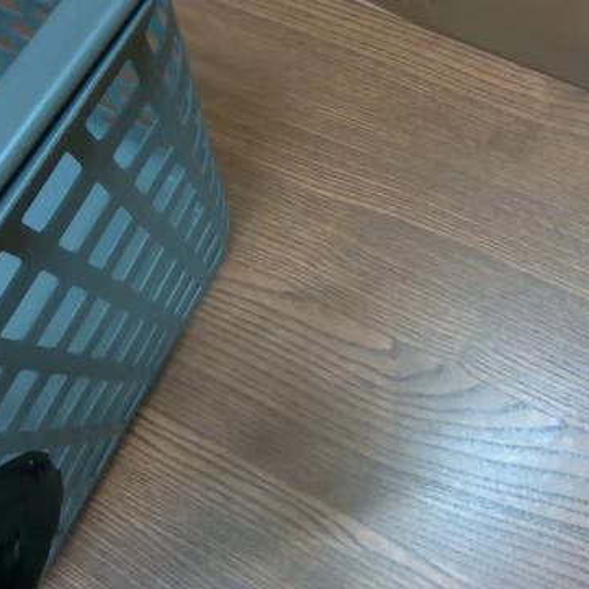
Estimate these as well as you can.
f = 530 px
Operator: lateral delta fingertips to the grey basket at (12, 295)
Tell me briefly.
Robot: Something like 0.100 m to the left.
Operator: How far does the hand have to reach forward to get level with the grey basket at (12, 295)? Tell me briefly.
Robot: The grey basket at (12, 295): 0.076 m.
